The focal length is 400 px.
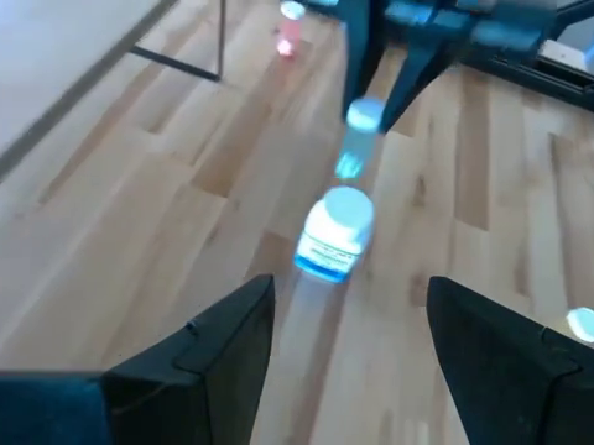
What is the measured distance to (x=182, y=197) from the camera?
376 millimetres

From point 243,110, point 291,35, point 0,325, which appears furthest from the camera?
point 291,35

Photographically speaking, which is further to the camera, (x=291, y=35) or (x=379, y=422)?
(x=291, y=35)

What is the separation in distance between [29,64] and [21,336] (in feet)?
0.601

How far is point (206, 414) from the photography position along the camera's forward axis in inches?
2.25

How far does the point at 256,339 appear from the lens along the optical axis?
0.084 metres

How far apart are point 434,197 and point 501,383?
0.386 metres

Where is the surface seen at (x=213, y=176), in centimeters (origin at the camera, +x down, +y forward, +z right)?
(-4.5, 39.5, -8.0)

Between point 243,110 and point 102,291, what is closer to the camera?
point 102,291

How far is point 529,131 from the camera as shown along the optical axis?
20.96 inches

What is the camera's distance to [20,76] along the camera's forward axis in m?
0.223

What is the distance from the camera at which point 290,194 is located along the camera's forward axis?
39.9 cm

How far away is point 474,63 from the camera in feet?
1.942

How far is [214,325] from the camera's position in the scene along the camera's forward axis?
0.075 m

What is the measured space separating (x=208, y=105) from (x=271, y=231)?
0.561 feet

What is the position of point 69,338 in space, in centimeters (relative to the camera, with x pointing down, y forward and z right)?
(8.3, 29.5, -16.2)

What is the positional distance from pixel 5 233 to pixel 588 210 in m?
0.604
